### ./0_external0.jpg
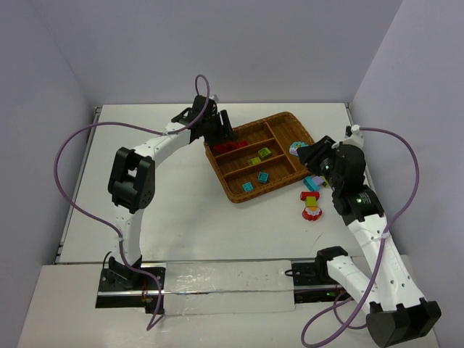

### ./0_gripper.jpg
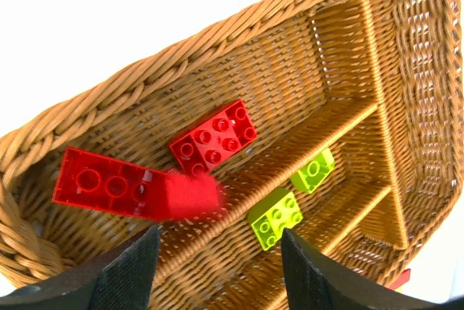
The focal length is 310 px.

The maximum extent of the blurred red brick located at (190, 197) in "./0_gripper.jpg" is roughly 99 mm.
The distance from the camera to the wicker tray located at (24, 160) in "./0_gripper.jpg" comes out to 133 mm.
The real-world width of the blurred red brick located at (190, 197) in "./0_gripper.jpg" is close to 30 mm.
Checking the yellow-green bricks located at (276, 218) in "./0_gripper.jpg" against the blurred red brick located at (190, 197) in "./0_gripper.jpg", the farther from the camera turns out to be the yellow-green bricks.
